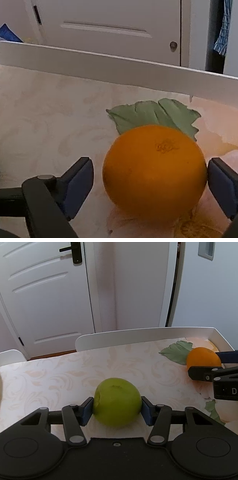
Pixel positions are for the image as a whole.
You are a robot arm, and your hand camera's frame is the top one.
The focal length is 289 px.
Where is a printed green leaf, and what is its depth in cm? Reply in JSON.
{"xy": [156, 114], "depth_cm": 21.3}
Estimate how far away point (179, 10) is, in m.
1.130
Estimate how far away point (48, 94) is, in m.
0.240
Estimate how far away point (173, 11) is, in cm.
114.3
